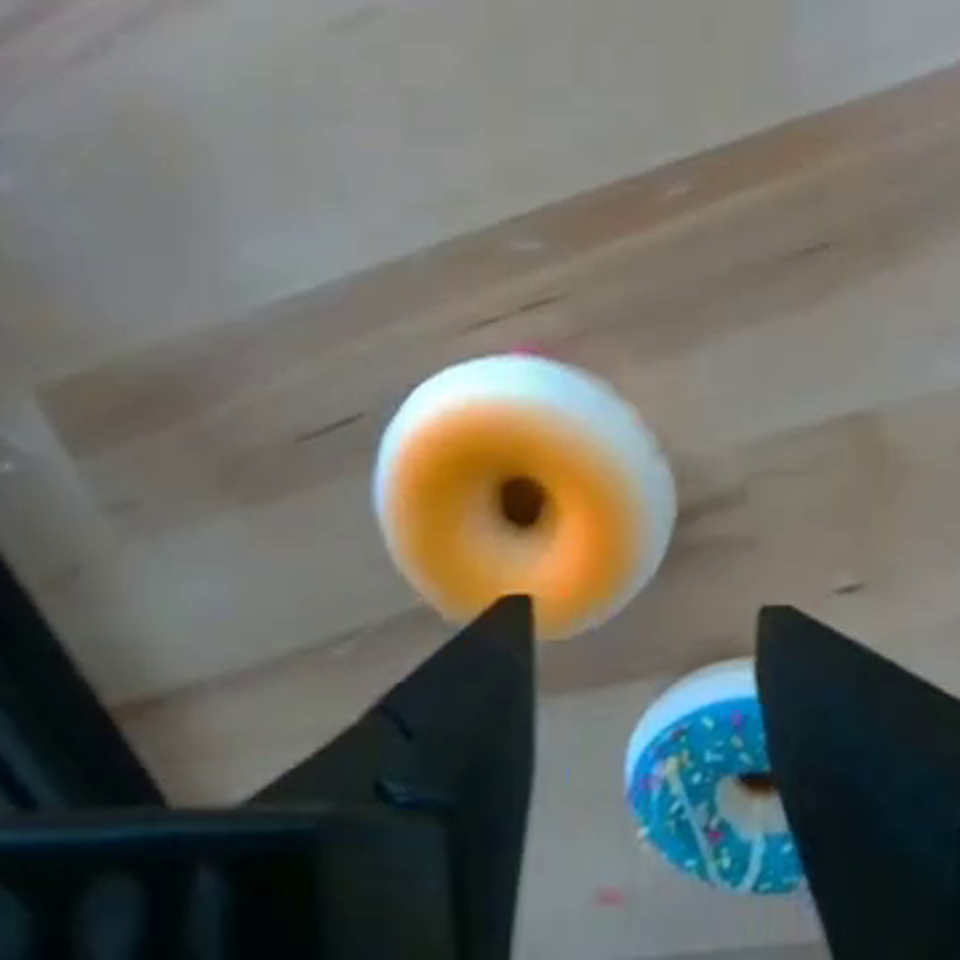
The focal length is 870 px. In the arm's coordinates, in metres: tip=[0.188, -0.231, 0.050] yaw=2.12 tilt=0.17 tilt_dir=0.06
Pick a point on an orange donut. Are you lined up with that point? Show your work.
Orange donut: at (526, 500)
Spot straight below the gripper: (658, 498)
Error right in the picture ≈ -0.022 m
Error up in the picture ≈ -0.003 m
Picture right, in the arm's axes = (cos(yaw), sin(yaw)) = (cos(2.12), sin(2.12)) = (-0.522, 0.853)
Picture up, in the arm's axes = (-sin(yaw), cos(yaw)) = (-0.853, -0.522)
Move = error right × picture right + error up × picture up = -0.022 × (-0.522, 0.853) + (-0.003) × (-0.853, -0.522) = (0.014, -0.017) m
New position = tip + move = (0.188, -0.231) + (0.014, -0.017) = (0.202, -0.248) m
Length of the move = √(0.014² + (-0.017)²) = 0.022 m
Lined up (within 0.02 m)? 0.022 ≥ 0.02, so no
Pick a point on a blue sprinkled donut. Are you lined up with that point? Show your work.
Blue sprinkled donut: at (710, 782)
Spot straight below the gripper: (658, 498)
Error right in the picture ≈ 0.012 m
Error up in the picture ≈ -0.057 m
Picture right, in the arm's axes = (cos(yaw), sin(yaw)) = (cos(2.12), sin(2.12)) = (-0.522, 0.853)
Picture up, in the arm's axes = (-sin(yaw), cos(yaw)) = (-0.853, -0.522)
Move = error right × picture right + error up × picture up = 0.012 × (-0.522, 0.853) + (-0.057) × (-0.853, -0.522) = (0.042, 0.040) m
New position = tip + move = (0.188, -0.231) + (0.042, 0.040) = (0.230, -0.191) m
Length of the move = √(0.042² + 0.040²) = 0.058 m
Lined up (within 0.02 m)? 0.058 ≥ 0.02, so no
